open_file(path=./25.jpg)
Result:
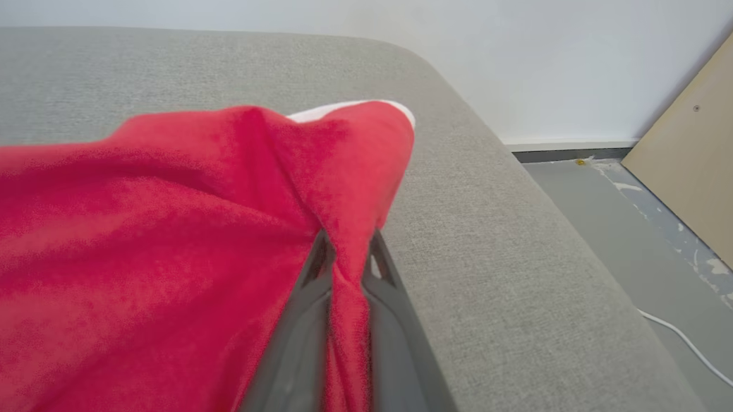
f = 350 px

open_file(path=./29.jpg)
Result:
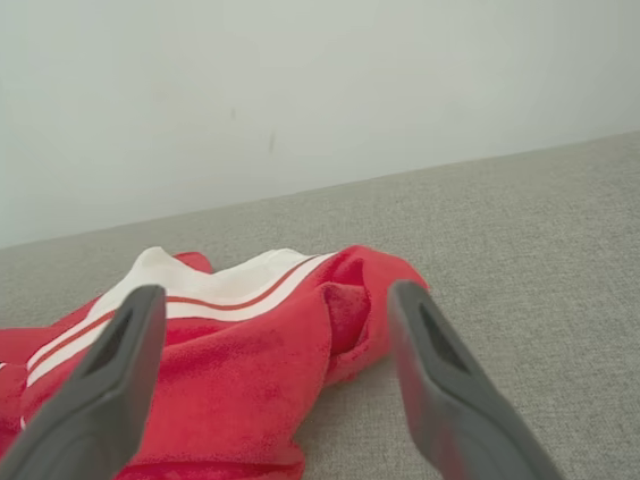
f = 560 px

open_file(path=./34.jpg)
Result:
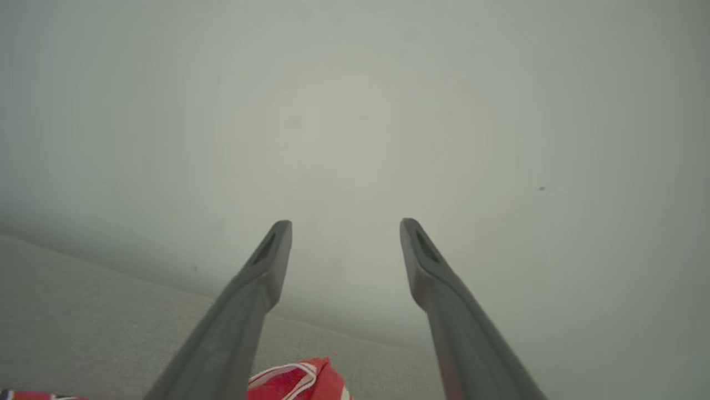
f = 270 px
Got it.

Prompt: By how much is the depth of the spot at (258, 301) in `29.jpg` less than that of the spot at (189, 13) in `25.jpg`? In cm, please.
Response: 21.1

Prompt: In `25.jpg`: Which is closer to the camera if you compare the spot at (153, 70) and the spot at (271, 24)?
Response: spot at (153, 70)

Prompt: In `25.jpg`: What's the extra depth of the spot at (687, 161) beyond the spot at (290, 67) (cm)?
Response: 48.7

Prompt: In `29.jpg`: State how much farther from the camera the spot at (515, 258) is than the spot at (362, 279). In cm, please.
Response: 5.2

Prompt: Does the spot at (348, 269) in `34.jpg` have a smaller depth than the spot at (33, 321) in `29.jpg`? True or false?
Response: False.

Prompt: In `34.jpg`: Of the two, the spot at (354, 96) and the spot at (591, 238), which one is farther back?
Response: spot at (591, 238)

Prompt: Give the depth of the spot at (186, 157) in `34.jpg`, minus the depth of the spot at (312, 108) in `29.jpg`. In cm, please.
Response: -23.0

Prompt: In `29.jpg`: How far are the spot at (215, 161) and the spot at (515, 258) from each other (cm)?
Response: 39.9

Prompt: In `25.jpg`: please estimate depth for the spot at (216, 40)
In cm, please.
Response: 32.2

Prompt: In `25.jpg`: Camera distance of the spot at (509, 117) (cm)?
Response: 72.9

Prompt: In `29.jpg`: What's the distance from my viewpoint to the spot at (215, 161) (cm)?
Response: 60.7

